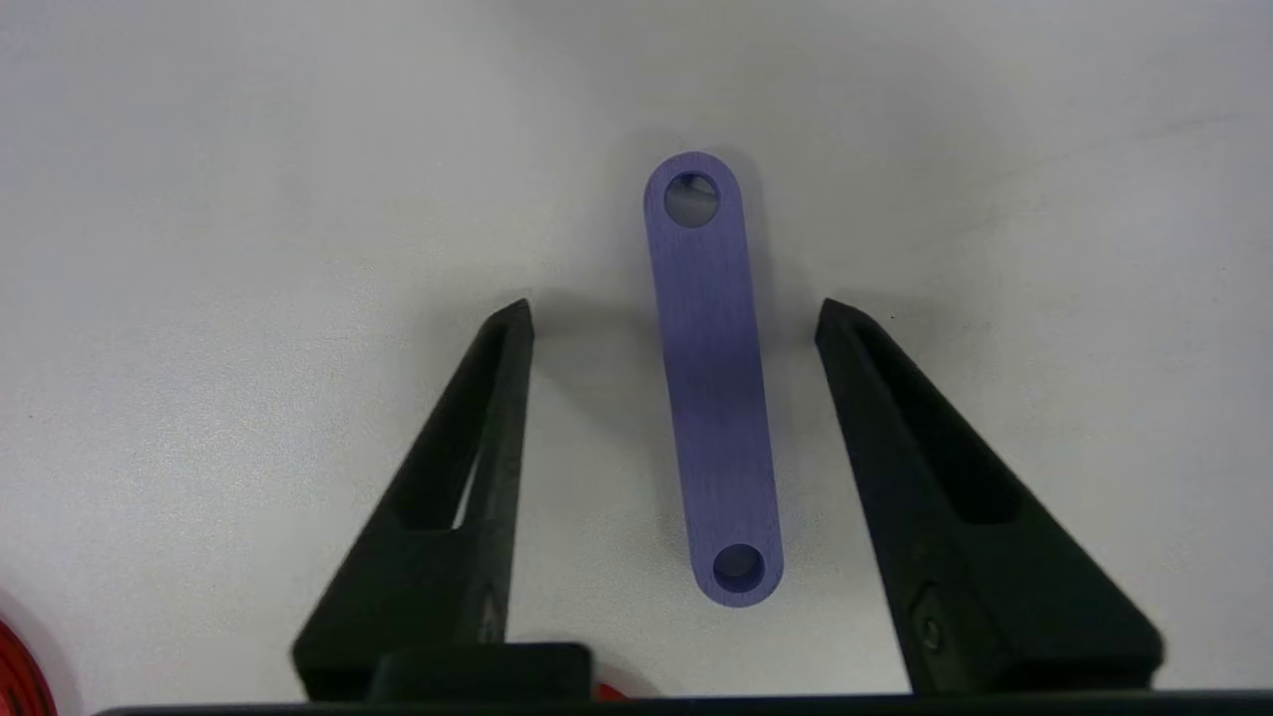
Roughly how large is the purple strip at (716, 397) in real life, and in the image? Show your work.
Real size ≈ 8.7 cm
Opposite edges: (686, 154), (742, 606)
Apparent size = √((742 − 686)² + (606 − 154)²) = 455 px
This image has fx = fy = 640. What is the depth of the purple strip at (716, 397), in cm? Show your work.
Depth = focal length × real size ÷ apparent size = 640 × 8.7 ÷ 455 = 12.2 cm
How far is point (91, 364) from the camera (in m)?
0.130
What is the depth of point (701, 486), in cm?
12.3
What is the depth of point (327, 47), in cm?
12.2
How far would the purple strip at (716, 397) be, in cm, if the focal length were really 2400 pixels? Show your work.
Depth = focal length × real size ÷ apparent size = 2400 × 8.7 ÷ 455 = 45.9 cm
